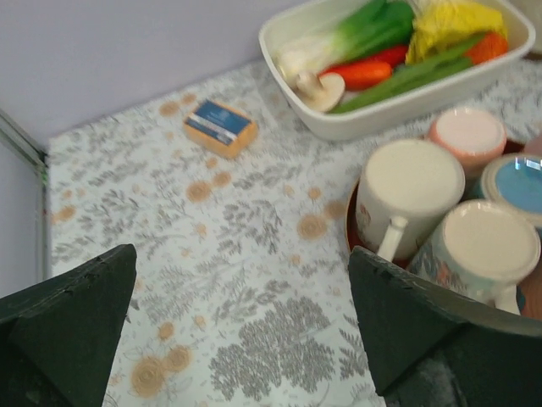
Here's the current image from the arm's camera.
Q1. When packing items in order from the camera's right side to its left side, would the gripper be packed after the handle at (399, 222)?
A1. yes

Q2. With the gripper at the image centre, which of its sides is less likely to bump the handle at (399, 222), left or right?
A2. left

